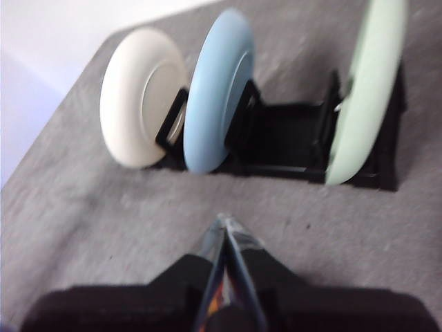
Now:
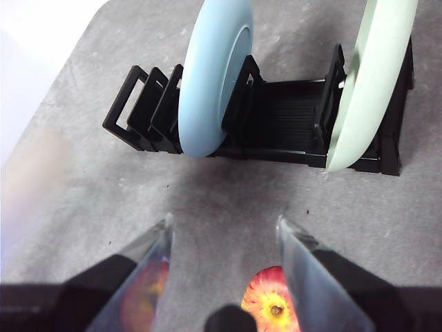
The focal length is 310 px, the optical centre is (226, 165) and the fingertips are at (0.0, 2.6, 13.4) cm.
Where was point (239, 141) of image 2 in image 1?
[241, 158]
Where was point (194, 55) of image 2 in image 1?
[199, 81]
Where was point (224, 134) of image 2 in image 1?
[227, 152]
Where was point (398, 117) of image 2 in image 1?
[392, 137]
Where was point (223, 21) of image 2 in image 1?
[227, 47]
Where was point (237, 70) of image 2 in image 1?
[238, 94]
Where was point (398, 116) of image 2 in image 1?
[393, 136]
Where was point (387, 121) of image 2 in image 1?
[382, 138]
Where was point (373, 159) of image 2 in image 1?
[370, 176]
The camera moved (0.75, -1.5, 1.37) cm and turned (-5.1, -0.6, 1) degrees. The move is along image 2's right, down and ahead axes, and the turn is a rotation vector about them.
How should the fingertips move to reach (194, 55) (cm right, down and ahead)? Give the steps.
Match in image 1: (199, 81)
Lens distortion: small
Corrected for the turn = (199, 81) rotated by (5.1, 0.6, -1) degrees = (200, 51)
Parallax in x = 200 - 194 = 6 px, too small to triangulate
Estimated depth ≈ 26.7 cm
Right of the camera = (x - centre x) * depth / focal length = (194 - 226) * 26.7 / 310 = -2.8 cm
Down from the camera = (y - centre y) * depth / focal length = (55 - 165) * 26.7 / 310 = -9.5 cm
From the fingertips = (right, down, depth) - fingertips = (-2.8, -9.5, 26.7) - (0.0, 2.6, 13.4) = (-2.8, -12.1, 13.3) cm
Between the fingers? no
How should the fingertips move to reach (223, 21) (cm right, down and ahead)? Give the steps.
Match in image 1: (227, 47)
Lens distortion: small, but the parallax is too slight for a reliable depth
Estimated depth ≈ 28.0 cm
Right of the camera = (x - centre x) * depth / focal length = (223 - 226) * 28.0 / 310 = -0.3 cm
Down from the camera = (y - centre y) * depth / focal length = (21 - 165) * 28.0 / 310 = -13.0 cm
From the fingertips = (right, down, depth) - fingertips = (-0.3, -13.0, 28.0) - (0.0, 2.6, 13.4) = (-0.3, -15.6, 14.6) cm
Between the fingers? no
